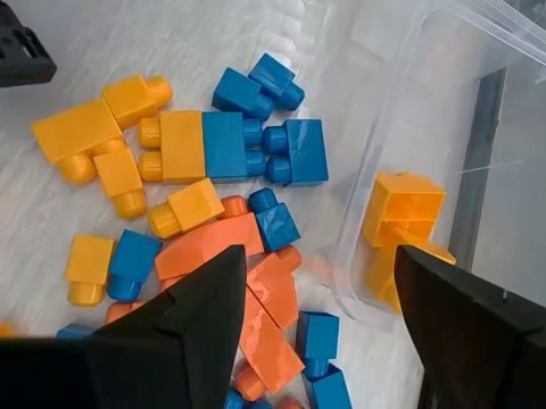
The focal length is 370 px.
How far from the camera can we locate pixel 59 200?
0.336 metres

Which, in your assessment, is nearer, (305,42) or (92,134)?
(92,134)

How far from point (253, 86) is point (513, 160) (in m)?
0.287

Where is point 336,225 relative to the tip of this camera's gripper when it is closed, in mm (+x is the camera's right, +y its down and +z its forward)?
(55, 4, 285)

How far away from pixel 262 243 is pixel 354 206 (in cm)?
12.0

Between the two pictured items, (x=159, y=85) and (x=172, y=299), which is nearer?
(x=172, y=299)

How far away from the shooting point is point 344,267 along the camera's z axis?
0.777ft

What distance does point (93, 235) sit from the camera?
1.107 ft

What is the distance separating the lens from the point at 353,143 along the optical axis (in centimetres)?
41.6

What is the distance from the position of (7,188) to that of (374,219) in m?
0.336

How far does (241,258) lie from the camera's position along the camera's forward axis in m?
0.100

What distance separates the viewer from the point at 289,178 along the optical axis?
36.2cm

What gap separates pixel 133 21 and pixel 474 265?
45.0 centimetres

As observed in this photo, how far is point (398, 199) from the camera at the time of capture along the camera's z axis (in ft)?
1.168

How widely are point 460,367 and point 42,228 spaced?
0.352 m

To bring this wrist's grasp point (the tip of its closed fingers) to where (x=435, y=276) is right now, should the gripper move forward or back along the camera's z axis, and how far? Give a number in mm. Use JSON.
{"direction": "back", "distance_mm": 27}

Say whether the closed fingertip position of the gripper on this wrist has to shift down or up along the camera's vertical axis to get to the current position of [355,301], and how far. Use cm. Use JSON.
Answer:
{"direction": "down", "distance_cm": 4.3}

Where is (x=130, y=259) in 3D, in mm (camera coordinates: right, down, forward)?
(-120, 46, 312)

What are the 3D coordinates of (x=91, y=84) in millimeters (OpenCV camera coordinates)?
(-175, -116, 359)

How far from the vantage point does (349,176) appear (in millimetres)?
408

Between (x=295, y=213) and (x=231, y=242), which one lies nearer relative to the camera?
(x=231, y=242)

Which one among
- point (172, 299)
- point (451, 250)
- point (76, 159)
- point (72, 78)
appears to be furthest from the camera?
point (451, 250)

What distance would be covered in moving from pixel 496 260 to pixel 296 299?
0.209 metres

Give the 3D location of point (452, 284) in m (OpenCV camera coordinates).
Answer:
(0.038, 0.017, 0.076)

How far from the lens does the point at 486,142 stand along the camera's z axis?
0.450m

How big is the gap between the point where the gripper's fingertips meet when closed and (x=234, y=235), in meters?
0.233

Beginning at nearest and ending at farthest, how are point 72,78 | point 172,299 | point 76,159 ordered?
point 172,299
point 76,159
point 72,78
